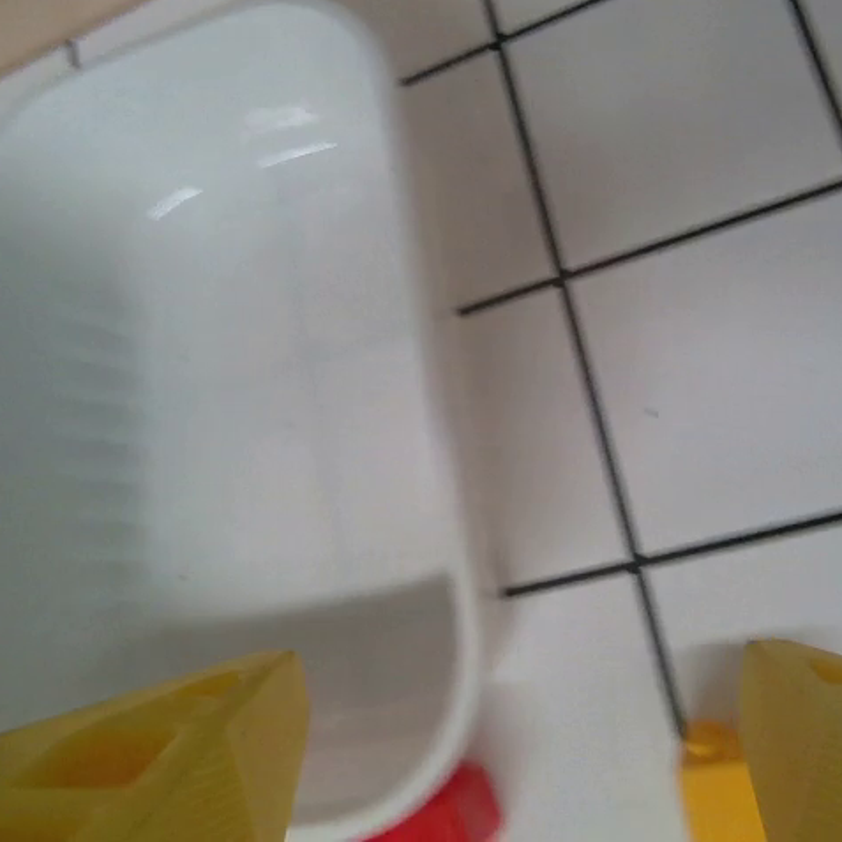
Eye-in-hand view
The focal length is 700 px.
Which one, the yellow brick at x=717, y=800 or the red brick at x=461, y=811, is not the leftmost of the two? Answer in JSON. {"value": "the yellow brick"}
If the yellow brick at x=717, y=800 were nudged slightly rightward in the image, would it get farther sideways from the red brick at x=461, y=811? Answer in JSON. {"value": "yes"}
